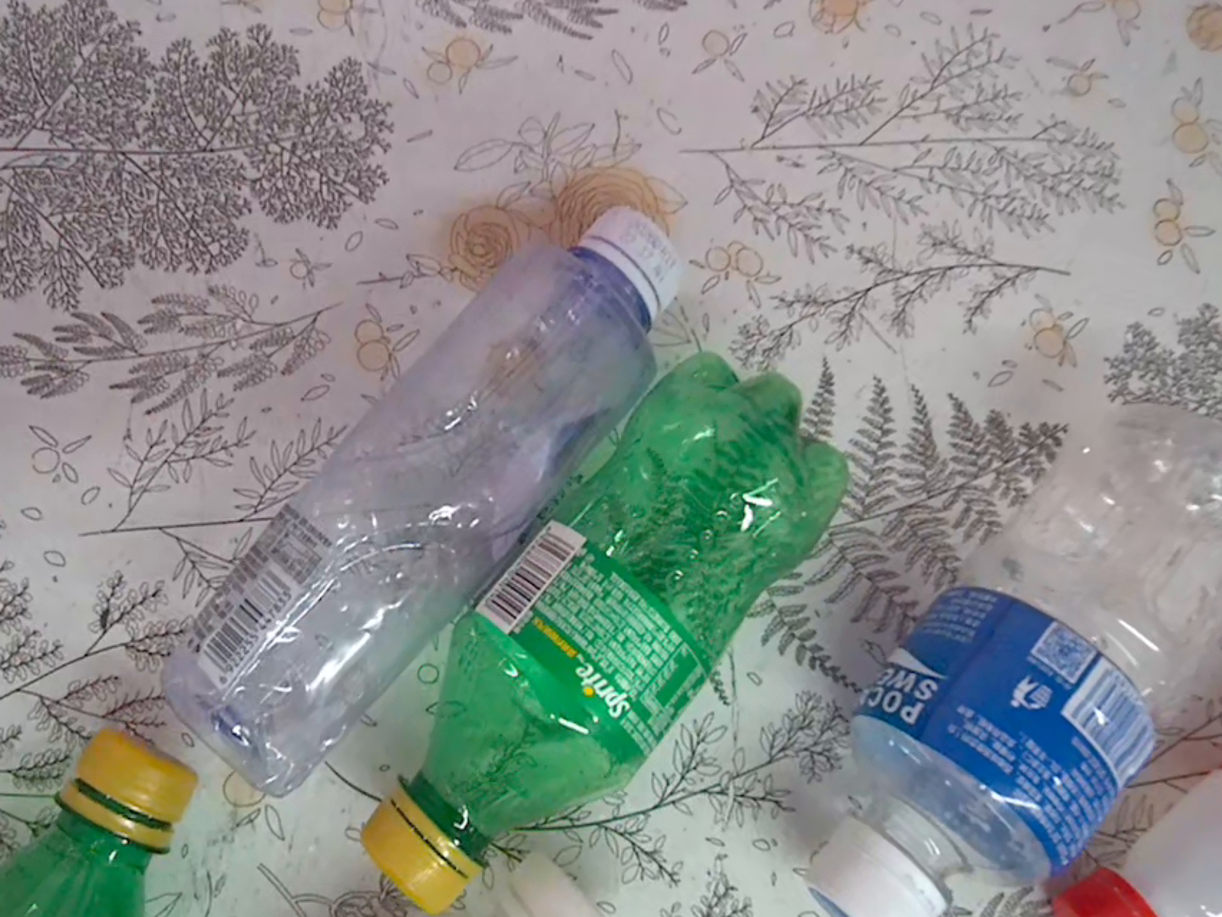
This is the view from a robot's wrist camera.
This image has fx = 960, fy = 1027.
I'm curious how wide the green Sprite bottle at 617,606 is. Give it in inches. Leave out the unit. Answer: 2.2
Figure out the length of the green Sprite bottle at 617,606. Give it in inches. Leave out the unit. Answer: 6.3
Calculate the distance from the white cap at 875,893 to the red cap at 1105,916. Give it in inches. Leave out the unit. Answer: 3.1
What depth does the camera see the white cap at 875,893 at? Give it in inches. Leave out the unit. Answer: 9.8
